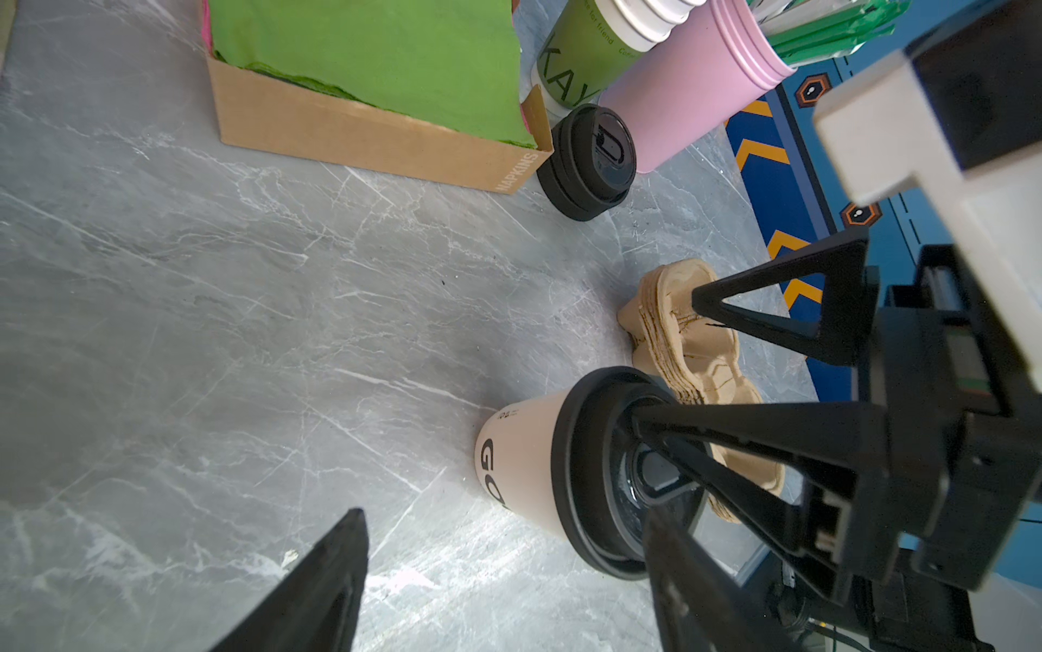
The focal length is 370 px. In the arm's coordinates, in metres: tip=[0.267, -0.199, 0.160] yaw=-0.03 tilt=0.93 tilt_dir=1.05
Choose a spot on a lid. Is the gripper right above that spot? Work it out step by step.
Lid: pixel (587, 468)
Where the gripper would land: (374, 484)
Offset right in the picture: about 0.060 m
Offset up in the picture: about 0.011 m
Picture right, in the arm's axes = (cos(yaw), sin(yaw)) = (cos(-0.03), sin(-0.03)) = (1.000, -0.030)
Picture up, in the arm's axes = (-sin(yaw), cos(yaw)) = (0.030, 1.000)
Move = offset right * picture right + offset up * picture up = 0.060 * (1.000, -0.030) + 0.011 * (0.030, 1.000) = (0.060, 0.009) m
New position = tip + move = (0.267, -0.199) + (0.060, 0.009) = (0.327, -0.190) m
Distance to move = sqrt(0.060^2 + 0.009^2) = 0.061 m
Lined up (within 0.02 m)? 0.061 >= 0.02, so no
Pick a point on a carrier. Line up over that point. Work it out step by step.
Carrier: pixel (677, 337)
Where the gripper would land: (374, 484)
Offset right in the picture: about 0.214 m
Offset up in the picture: about 0.098 m
Picture right, in the arm's axes = (cos(yaw), sin(yaw)) = (cos(-0.03), sin(-0.03)) = (1.000, -0.030)
Picture up, in the arm's axes = (-sin(yaw), cos(yaw)) = (0.030, 1.000)
Move = offset right * picture right + offset up * picture up = 0.214 * (1.000, -0.030) + 0.098 * (0.030, 1.000) = (0.217, 0.092) m
New position = tip + move = (0.267, -0.199) + (0.217, 0.092) = (0.484, -0.107) m
Distance to move = sqrt(0.217^2 + 0.092^2) = 0.236 m
Already lined up (within 0.02 m)? 0.236 >= 0.02, so no
